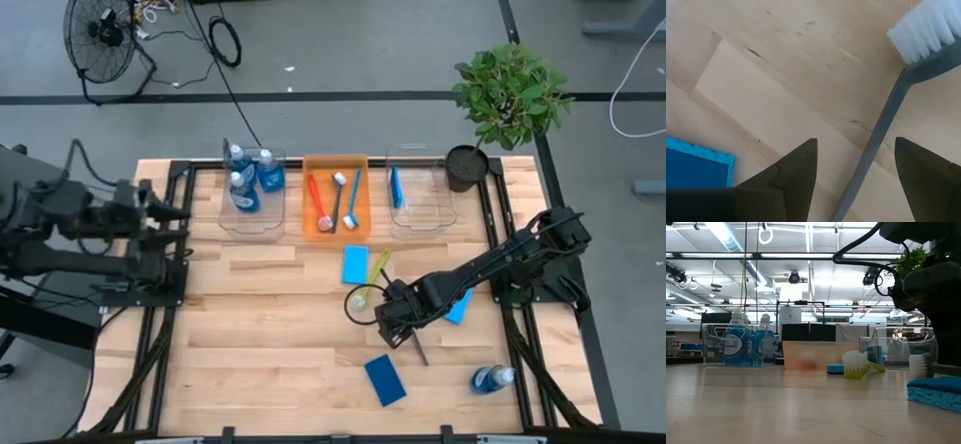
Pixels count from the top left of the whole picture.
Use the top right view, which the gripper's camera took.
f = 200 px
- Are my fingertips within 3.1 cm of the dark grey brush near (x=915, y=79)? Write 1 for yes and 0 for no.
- 0
